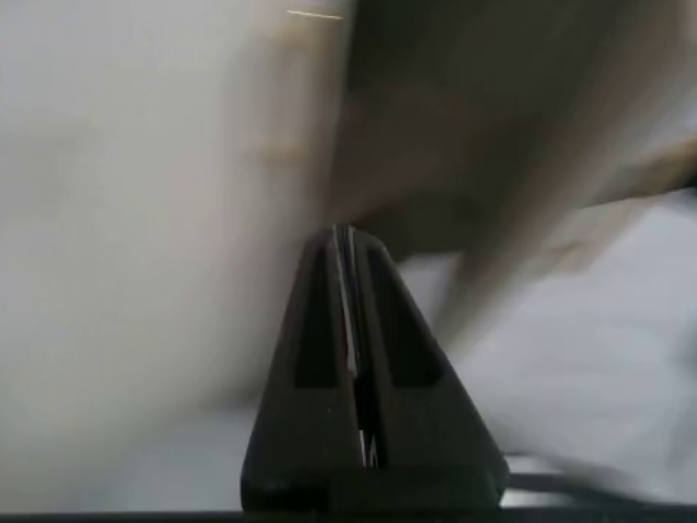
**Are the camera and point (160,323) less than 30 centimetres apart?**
no

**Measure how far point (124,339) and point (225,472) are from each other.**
Straight-line distance, point (124,339) to point (225,472): 43.7 centimetres.

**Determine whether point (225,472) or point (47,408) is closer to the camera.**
Checking point (225,472) against point (47,408), the one with less depth is point (47,408).

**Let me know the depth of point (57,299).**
The depth of point (57,299) is 30.6 centimetres.

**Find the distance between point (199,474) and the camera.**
The camera depth at point (199,474) is 72.5 centimetres.

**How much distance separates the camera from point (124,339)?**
The distance from the camera to point (124,339) is 40.2 centimetres.

